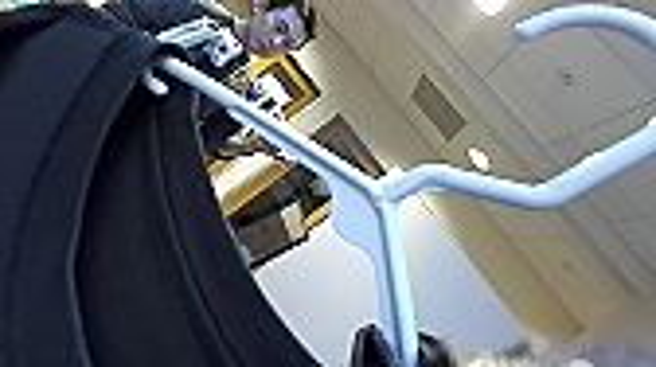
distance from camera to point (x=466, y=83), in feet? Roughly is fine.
8
